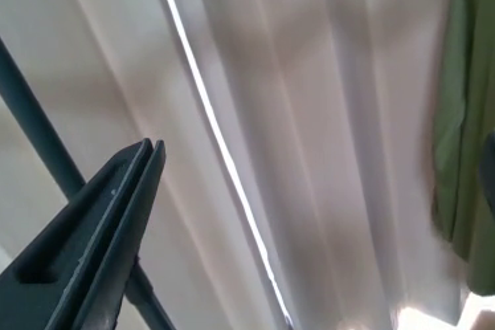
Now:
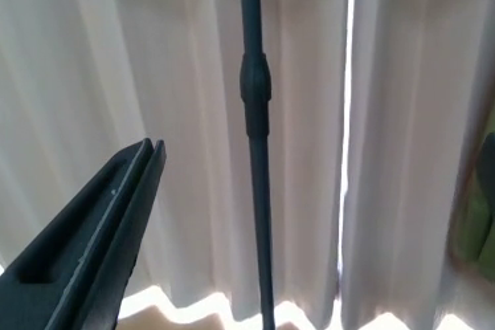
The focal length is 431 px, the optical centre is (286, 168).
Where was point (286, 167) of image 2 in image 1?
[195, 252]
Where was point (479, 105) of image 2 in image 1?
[361, 137]
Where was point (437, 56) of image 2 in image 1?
[303, 107]
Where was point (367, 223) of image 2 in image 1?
[296, 273]
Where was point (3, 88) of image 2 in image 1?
out of view
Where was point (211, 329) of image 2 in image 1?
out of view
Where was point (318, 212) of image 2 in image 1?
[244, 281]
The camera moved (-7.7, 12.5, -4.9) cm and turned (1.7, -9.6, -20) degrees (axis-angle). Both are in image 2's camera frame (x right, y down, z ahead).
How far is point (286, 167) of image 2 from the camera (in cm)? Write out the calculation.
Same point in image 1: (195, 252)
Lens distortion: small
Corrected for the turn = (195, 252) rotated by (-1.7, 9.6, 20) degrees = (242, 240)
Parallax in y = 240 − 167 = 73 px
Pixels from centre = 240 − 168 = 72 px
Depth = (focal length × move down − pixels from centre × move ahead) / parallax = (431 × 12.5 − 72 × (-4.9)) / 73 = (5387.5 − (-352.8)) / 73 = 5740.3 / 73 = 78.6 cm
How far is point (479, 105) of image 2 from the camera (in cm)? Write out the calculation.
Same point in image 1: (361, 137)
Lens distortion: small
Corrected for the turn = (361, 137) rotated by (-1.7, 9.6, 20) degrees = (441, 190)
Parallax in y = 190 − 105 = 85 px
Pixels from centre = 190 − 168 = 22 px
Depth = (focal length × move down − pixels from centre × move ahead) / parallax = (431 × 12.5 − 22 × (-4.9)) / 85 = (5387.5 − (-107.8)) / 85 = 5495.3 / 85 = 64.7 cm
